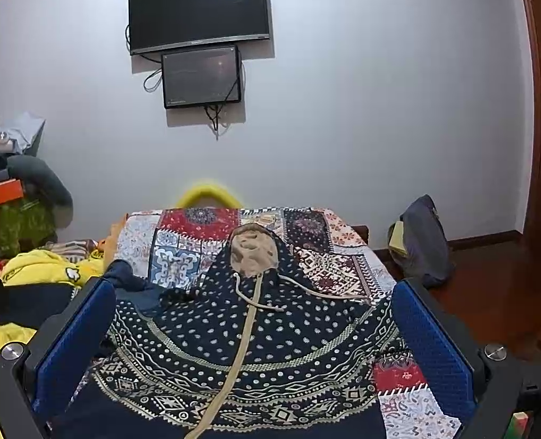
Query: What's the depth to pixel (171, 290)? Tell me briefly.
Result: Pixel (171, 290) is at a depth of 0.67 m.
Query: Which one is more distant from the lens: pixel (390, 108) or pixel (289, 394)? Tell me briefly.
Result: Depth comparison of pixel (390, 108) and pixel (289, 394): the farther is pixel (390, 108).
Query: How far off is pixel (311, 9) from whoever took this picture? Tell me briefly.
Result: From the lens, pixel (311, 9) is about 1.37 m away.
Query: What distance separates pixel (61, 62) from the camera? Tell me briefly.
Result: The distance from the camera to pixel (61, 62) is 1.39 m.
